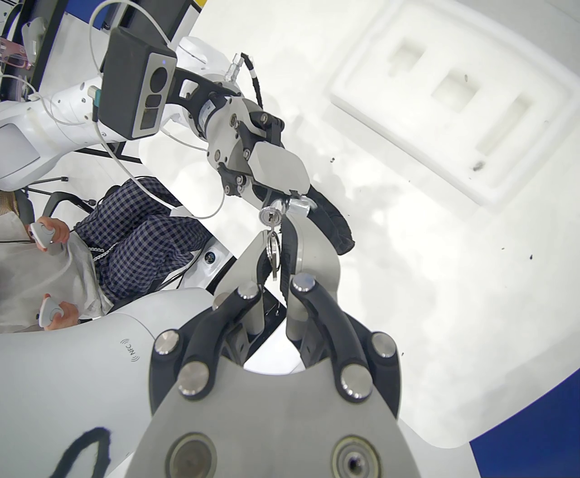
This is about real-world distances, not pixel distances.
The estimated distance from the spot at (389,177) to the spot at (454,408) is 43 cm.
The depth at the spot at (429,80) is 30 cm.
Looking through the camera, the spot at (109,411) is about 25 cm away.
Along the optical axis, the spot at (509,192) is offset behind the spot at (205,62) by 5 cm.
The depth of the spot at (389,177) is 37 cm.
